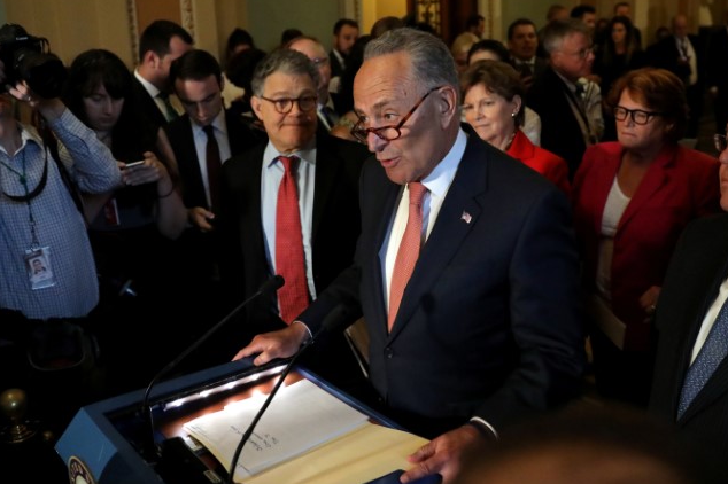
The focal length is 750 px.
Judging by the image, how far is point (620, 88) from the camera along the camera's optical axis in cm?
262

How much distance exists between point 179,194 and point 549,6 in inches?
308

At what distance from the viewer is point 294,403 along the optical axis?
1355 mm

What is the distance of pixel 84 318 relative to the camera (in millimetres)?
2258

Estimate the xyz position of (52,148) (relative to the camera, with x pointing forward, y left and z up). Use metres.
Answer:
(2.28, 0.96, 0.29)

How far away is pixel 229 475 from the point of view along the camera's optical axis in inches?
39.9

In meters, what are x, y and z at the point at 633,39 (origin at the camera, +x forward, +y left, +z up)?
(7.92, -2.81, 2.12)

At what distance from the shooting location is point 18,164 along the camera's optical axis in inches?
85.7

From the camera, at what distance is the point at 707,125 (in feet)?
34.7

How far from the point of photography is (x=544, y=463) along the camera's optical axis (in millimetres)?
541

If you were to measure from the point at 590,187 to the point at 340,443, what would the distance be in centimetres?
174

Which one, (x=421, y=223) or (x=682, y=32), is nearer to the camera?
(x=421, y=223)

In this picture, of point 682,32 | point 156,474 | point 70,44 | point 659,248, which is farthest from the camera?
point 682,32

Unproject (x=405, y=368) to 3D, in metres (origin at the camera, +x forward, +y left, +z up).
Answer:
(1.53, -0.08, -0.25)

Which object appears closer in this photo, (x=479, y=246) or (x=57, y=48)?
(x=479, y=246)

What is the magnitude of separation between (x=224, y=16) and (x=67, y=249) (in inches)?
144

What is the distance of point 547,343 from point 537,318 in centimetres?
5

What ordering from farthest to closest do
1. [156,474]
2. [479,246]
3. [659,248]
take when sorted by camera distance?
[659,248] > [479,246] > [156,474]

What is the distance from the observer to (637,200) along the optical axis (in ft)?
8.13

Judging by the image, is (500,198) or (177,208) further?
(177,208)

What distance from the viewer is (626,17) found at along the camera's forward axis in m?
7.83

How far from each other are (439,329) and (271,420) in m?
0.38

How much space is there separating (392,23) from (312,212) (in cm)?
244
